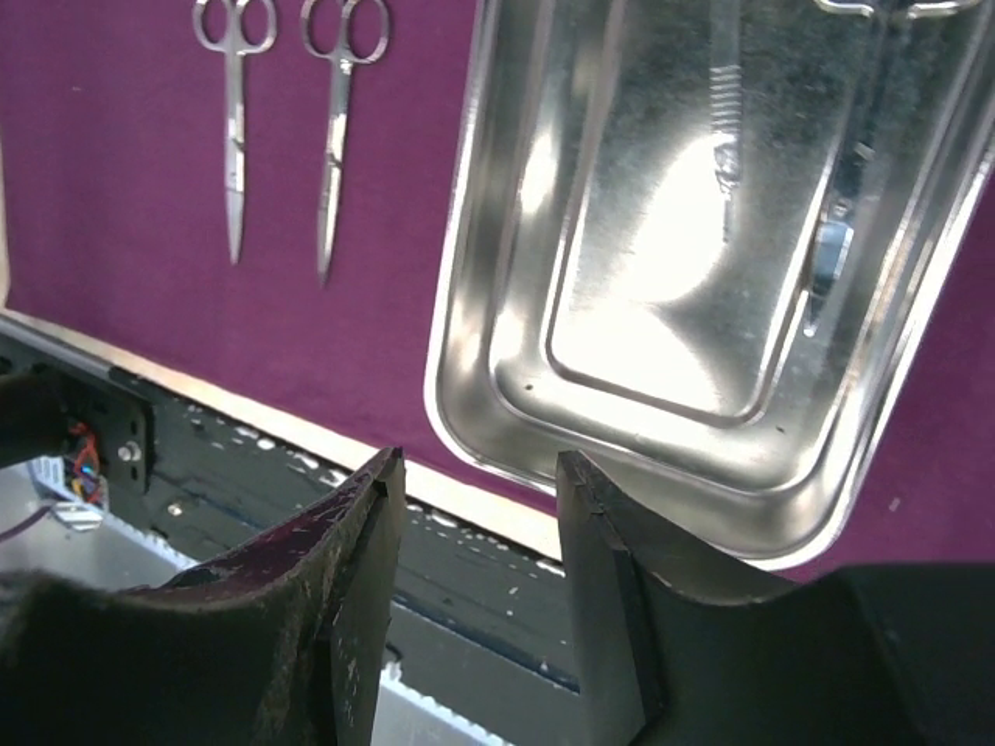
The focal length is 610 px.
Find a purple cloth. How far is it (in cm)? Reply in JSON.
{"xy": [112, 94], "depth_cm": 35.2}
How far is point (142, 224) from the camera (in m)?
0.367
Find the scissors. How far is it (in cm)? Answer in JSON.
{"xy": [233, 45], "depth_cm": 30.7}
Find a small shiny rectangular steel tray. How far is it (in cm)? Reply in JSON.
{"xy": [717, 195], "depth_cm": 22.7}
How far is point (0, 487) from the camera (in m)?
0.501
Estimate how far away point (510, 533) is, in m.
0.306
